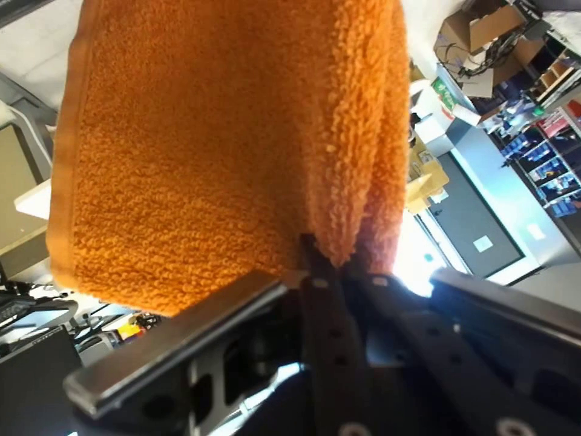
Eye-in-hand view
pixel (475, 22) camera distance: 274 centimeters
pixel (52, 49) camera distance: 159 centimeters
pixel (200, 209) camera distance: 17 centimeters
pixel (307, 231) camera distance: 16 centimeters
